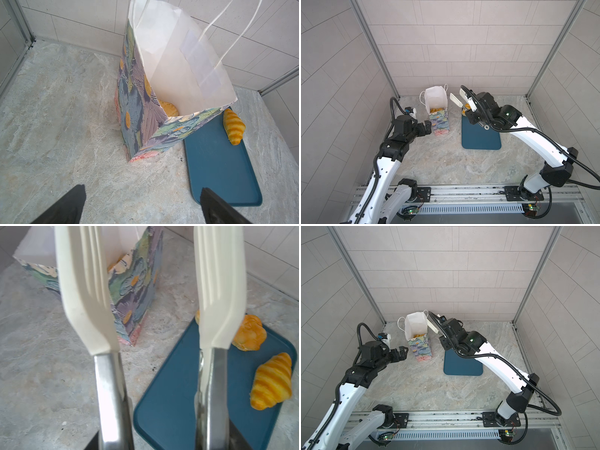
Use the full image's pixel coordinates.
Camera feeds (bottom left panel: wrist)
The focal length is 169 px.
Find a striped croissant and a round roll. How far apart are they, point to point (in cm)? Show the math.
Striped croissant: at (271, 384), depth ≈ 37.9 cm
Round roll: at (249, 332), depth ≈ 40.7 cm
Gap across the image ≈ 11.1 cm
Depth gap = 40.7 - 37.9 = 2.8 cm
Straight-line distance = √(gap across the image² + depth gap²) = √(11.1² + 2.8²) = 11.4 cm
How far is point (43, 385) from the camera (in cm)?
39.2
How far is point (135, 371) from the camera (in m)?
0.413
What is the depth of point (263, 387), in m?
0.384
